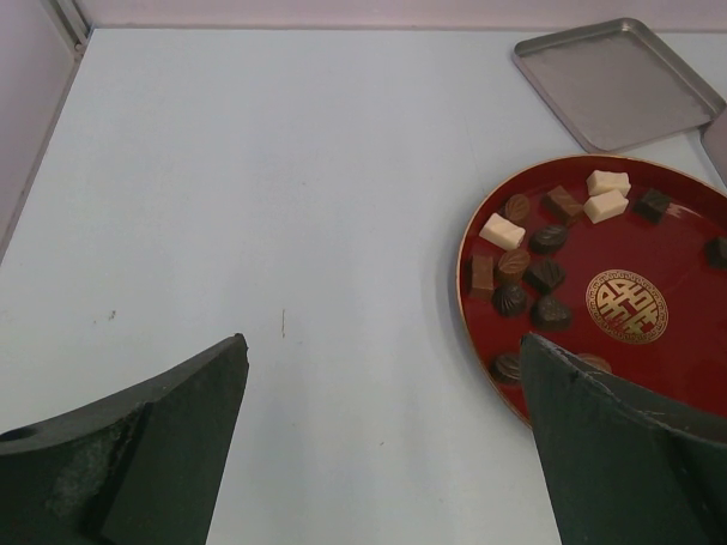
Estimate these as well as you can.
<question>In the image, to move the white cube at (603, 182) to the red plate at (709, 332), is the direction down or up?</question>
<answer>Down.</answer>
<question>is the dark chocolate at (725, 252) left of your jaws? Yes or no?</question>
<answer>No.</answer>
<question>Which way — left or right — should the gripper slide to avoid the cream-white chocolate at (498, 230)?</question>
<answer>Left.</answer>
